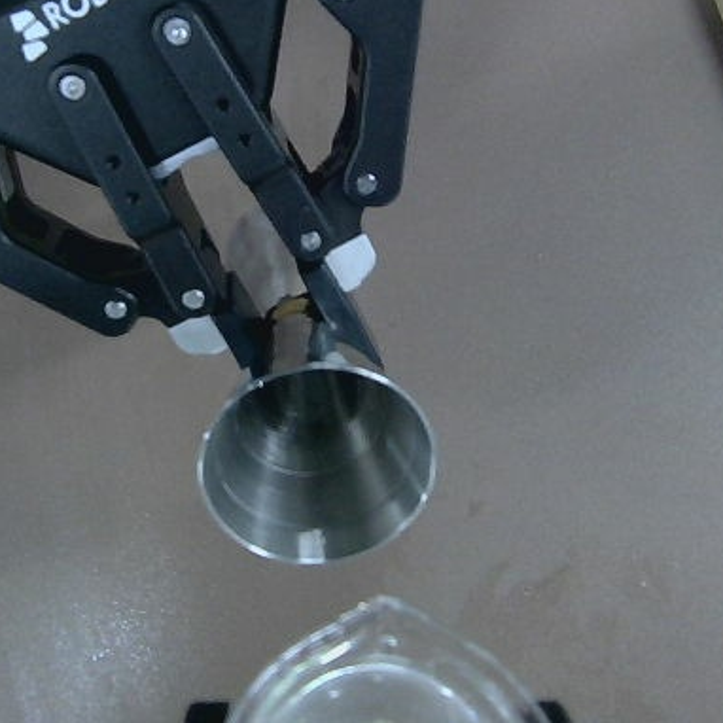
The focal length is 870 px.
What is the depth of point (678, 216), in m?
0.343
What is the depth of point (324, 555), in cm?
18.3
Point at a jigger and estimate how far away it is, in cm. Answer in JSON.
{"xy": [317, 464], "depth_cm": 19.4}
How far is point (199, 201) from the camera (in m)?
0.352
